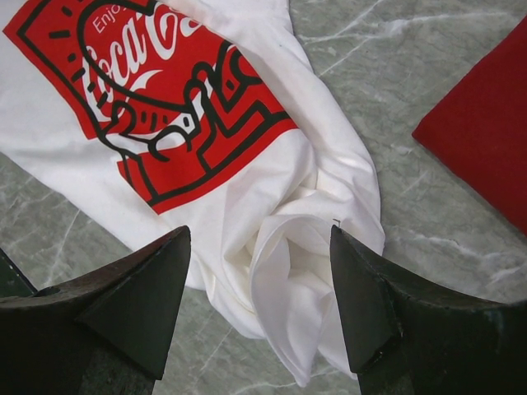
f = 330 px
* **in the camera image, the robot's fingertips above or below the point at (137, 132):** below
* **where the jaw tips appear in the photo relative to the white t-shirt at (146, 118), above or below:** below
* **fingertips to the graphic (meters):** 0.22
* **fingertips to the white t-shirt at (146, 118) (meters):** 0.22
